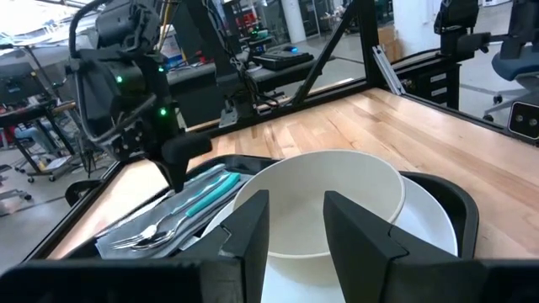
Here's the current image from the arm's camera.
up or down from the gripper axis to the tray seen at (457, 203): down
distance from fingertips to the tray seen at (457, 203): 10 in
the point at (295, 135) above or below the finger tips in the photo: above
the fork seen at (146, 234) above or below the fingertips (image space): below
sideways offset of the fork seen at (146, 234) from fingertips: 8 in left
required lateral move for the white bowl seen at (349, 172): right
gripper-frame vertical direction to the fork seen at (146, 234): down
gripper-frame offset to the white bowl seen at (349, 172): 3 in right; 3 in down; 8 in forward
